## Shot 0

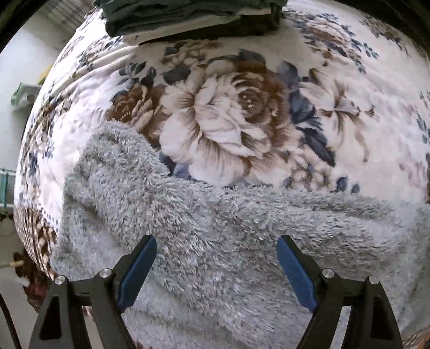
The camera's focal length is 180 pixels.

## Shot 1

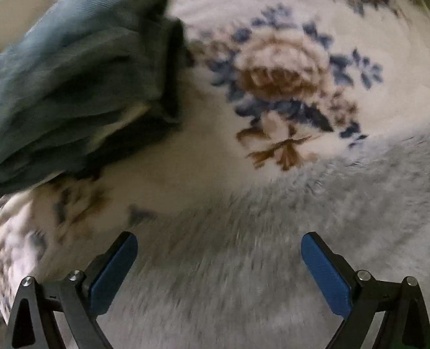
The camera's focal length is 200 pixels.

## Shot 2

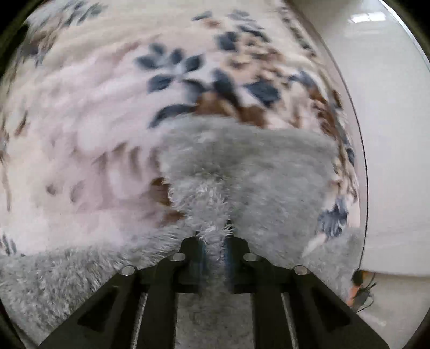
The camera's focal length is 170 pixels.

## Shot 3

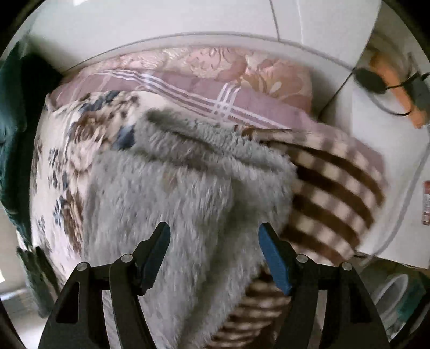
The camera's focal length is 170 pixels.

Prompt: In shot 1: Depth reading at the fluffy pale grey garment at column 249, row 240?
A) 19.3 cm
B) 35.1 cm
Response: A

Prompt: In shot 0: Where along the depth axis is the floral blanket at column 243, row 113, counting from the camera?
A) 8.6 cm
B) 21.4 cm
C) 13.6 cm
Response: B

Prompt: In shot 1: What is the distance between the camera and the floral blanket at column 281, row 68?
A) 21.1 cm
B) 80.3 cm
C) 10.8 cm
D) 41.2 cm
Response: A

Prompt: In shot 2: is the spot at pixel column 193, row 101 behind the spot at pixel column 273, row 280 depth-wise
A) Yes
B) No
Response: A

